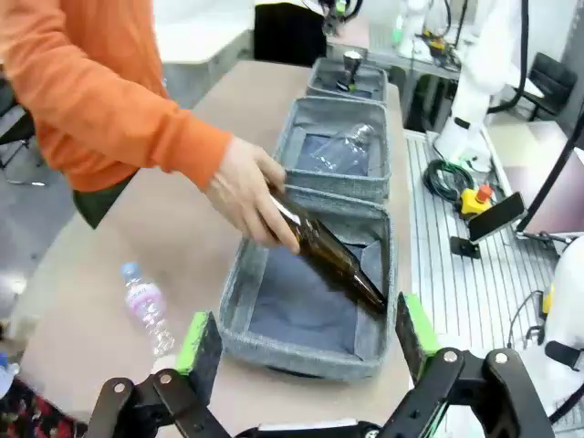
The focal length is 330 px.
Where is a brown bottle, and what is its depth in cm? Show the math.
Pixel: (328, 259)
Endpoints: (318, 261), (339, 240)
Size in the image = √((339 - 318)² + (261 - 240)²) = 30 px
True size ≈ 4.6 cm
Distance = focal length × true size / size in the image = 330 × 4.6 / 30 = 50.6 cm
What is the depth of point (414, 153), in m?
1.039
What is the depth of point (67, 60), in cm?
32.2
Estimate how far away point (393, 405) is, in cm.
40.1
